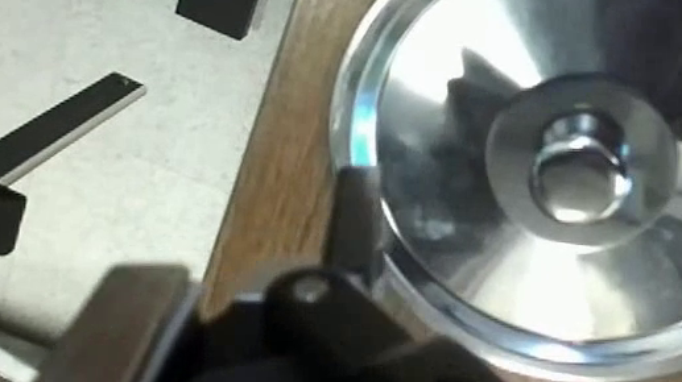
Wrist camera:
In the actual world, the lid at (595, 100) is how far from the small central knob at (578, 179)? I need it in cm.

1.5

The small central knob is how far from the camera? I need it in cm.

17.9

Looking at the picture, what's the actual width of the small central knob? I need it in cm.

1.7

